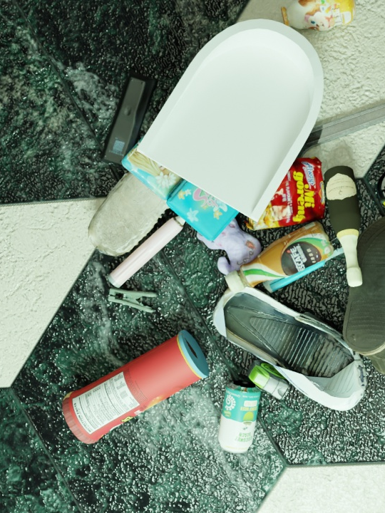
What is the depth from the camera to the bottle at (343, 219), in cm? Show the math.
Edges: (337, 165), (357, 286)
Actual span across the line of sight ≈ 18.0 cm
Span in the image = √((357 − 337)² + (286 − 165)²) = 123 px
Focal length ≈ 650 px
Depth = focal length × actual span / span in the image = 650 × 18.0 / 123 = 95.1 cm
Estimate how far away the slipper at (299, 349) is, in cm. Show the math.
Edges: (223, 294), (364, 394)
Actual span across the line of sight ≈ 26.3 cm
Span in the image = √((364 − 223)² + (394 − 294)²) = 173 px
Depth = focal length × actual span / span in the image = 650 × 26.3 / 173 = 98.8 cm
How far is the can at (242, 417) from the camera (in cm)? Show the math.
Edges: (244, 382), (232, 452)
Actual span across the line of sight ≈ 11.1 cm
Span in the image = √((244 − 232)² + (452 − 382)²) = 71 px
Depth = focal length × actual span / span in the image = 650 × 11.1 / 71 = 101.6 cm
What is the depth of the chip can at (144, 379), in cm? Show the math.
Edges: (68, 425), (201, 348)
Actual span across the line of sight ≈ 23.8 cm
Span in the image = √((201 − 68)² + (425 − 348)²) = 154 px
Depth = focal length × actual span / span in the image = 650 × 23.8 / 154 = 100.5 cm
